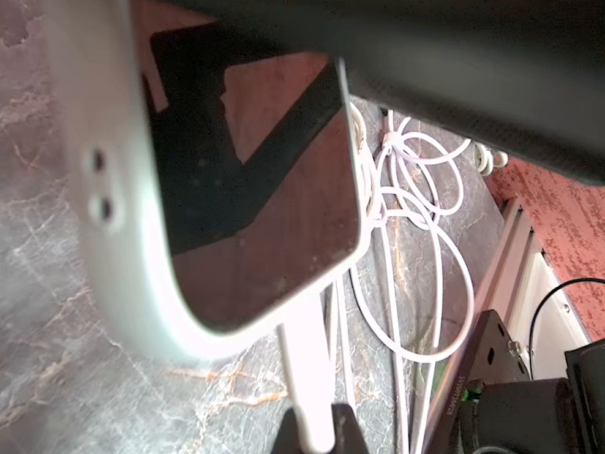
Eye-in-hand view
**Question:** How far does the spot at pixel [26, 91] lie from the point of view of this shot? Use a full sentence.
**Answer:** The scene depth at the spot at pixel [26, 91] is 15.8 cm.

**Question:** Where along the depth axis is the spot at pixel [30, 117], counting from the camera? Use a full sentence.
**Answer:** The camera is separated from the spot at pixel [30, 117] by 15.6 cm.

**Question:** Please tell me the depth of the spot at pixel [349, 328] as seen from the camera. Use a full sentence.
**Answer:** The spot at pixel [349, 328] is at a depth of 23.7 cm.

**Question:** From where the camera sits, does the spot at pixel [339, 451] lie nearer than the spot at pixel [37, 133]? Yes or no?
**Answer:** Yes.

**Question:** What is the direct line distance between the spot at pixel [349, 328] and the spot at pixel [33, 378]? Use a full sentence.
**Answer:** The 3D distance between the spot at pixel [349, 328] and the spot at pixel [33, 378] comes to 14.9 cm.

**Question:** I need to know: is the spot at pixel [474, 270] nearer the camera than the spot at pixel [33, 378] is? Yes or no?
**Answer:** No.

**Question:** Length of the straight line joining the spot at pixel [474, 270] and the spot at pixel [339, 451]? Use a full sentence.
**Answer:** The spot at pixel [474, 270] and the spot at pixel [339, 451] are 32.3 cm apart.

